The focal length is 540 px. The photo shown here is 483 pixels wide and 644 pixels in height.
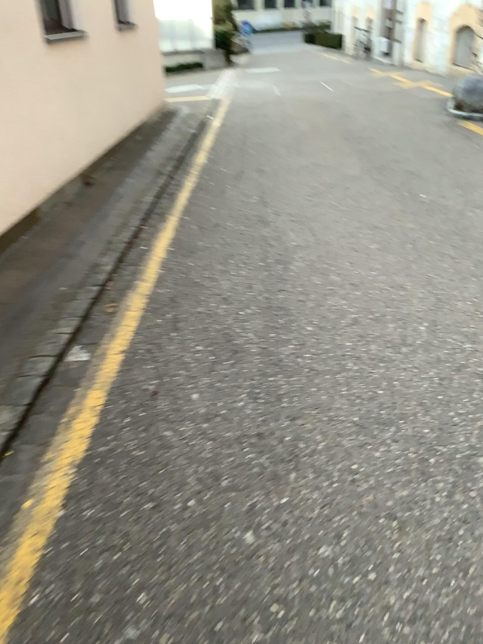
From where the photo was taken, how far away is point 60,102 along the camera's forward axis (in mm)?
4388

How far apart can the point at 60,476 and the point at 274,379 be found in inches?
34.8

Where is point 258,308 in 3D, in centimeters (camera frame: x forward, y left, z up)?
(279, -9, 7)

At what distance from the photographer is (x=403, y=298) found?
2.77m

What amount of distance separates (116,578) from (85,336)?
4.62 feet

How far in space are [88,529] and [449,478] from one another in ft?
3.57

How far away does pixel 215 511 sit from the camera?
1618mm

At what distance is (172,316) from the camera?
110 inches

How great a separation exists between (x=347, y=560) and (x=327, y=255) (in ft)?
7.21

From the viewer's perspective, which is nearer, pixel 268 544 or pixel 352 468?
pixel 268 544

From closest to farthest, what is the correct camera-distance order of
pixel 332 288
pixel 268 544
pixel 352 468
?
pixel 268 544
pixel 352 468
pixel 332 288

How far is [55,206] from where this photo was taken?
429cm

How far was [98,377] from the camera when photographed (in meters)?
2.32

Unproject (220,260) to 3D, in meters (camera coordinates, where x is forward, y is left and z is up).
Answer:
(3.41, 0.13, 0.39)

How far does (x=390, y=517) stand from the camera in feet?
5.10

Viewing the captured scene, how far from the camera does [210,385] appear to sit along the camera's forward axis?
221cm

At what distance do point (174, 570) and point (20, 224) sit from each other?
2.93 m

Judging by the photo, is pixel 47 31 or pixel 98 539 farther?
pixel 47 31

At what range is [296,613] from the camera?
1.32 m

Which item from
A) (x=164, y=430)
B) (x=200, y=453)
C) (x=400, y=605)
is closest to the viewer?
(x=400, y=605)

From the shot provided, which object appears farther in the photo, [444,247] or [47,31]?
[47,31]

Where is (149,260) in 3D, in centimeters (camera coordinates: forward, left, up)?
(351, 60, 40)

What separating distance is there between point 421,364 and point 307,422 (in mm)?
596
